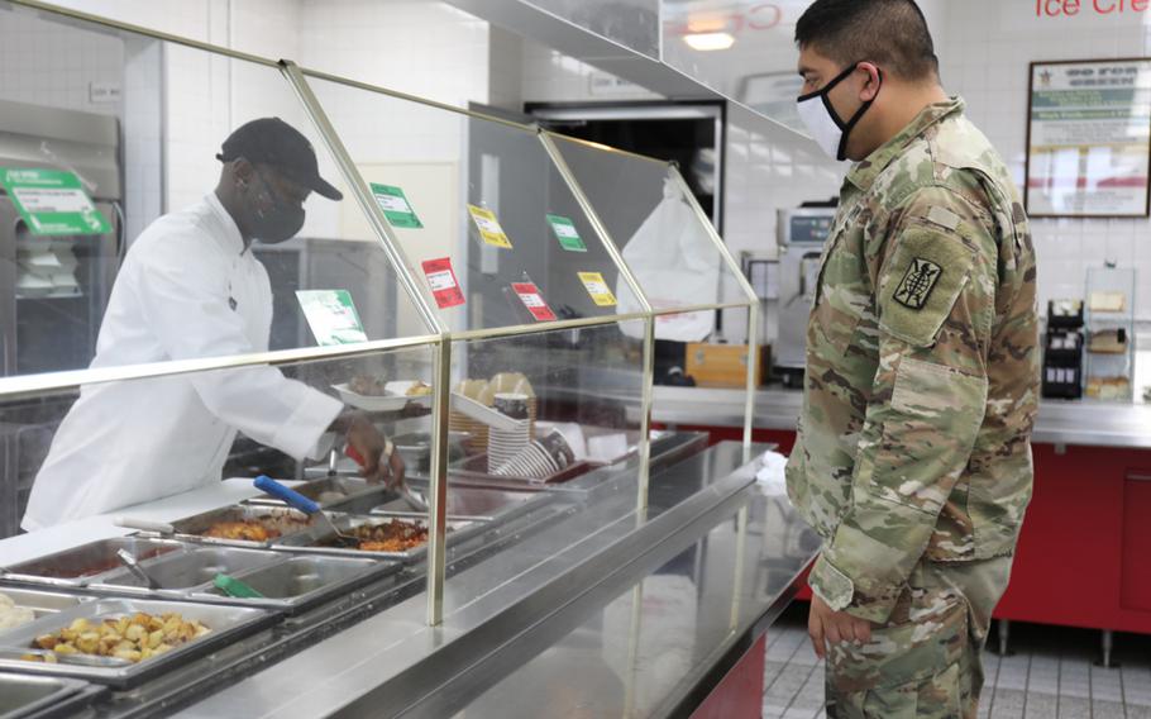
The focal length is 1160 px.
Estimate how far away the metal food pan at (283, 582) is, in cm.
169.3
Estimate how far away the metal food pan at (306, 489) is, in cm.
181.6
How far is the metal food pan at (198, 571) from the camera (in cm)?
163.7
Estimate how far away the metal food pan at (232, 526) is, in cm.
177.4
